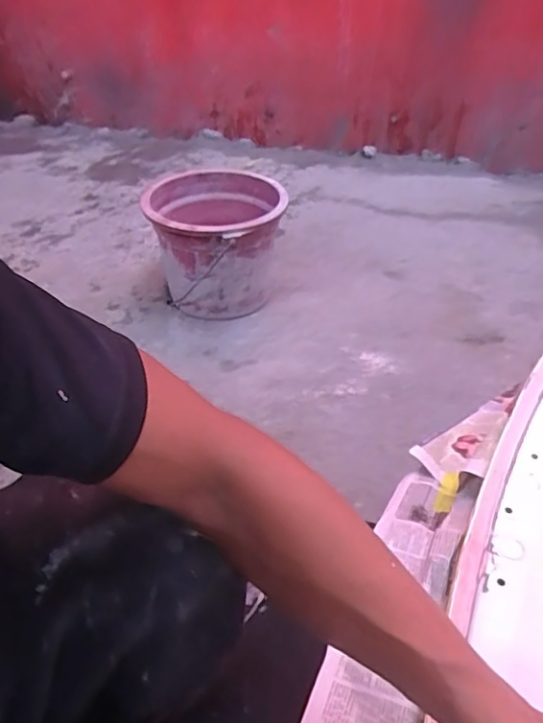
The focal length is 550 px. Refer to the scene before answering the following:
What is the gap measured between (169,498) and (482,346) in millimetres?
929

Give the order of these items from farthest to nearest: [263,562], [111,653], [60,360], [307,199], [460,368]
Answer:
1. [307,199]
2. [460,368]
3. [111,653]
4. [263,562]
5. [60,360]

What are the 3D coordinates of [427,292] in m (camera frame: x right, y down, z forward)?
(0.359, -0.158, 1.269)

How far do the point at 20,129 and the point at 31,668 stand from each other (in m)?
2.337

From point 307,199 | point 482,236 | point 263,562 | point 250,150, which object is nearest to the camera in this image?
point 263,562

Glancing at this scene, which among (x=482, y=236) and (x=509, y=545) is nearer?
(x=509, y=545)

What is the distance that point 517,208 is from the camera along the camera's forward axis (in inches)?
62.61

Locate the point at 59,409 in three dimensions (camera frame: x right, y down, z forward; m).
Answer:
(-0.098, 0.022, 0.255)

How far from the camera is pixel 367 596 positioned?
0.986 feet

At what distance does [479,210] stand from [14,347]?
1.572 meters

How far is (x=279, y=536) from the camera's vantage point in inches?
12.04

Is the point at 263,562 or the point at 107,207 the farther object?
the point at 107,207

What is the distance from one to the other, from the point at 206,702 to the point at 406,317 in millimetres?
893

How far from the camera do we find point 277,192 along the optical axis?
1.150m

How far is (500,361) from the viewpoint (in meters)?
1.055

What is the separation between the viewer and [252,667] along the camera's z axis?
47.2 centimetres

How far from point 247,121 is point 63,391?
7.535ft

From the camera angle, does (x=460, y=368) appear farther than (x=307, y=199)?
No

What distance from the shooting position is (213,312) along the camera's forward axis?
1149 mm

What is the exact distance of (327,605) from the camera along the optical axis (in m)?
0.309

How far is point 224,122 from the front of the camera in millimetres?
2264

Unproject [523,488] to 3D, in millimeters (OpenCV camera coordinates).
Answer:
(240, 121, 526)

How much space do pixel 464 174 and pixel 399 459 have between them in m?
1.259
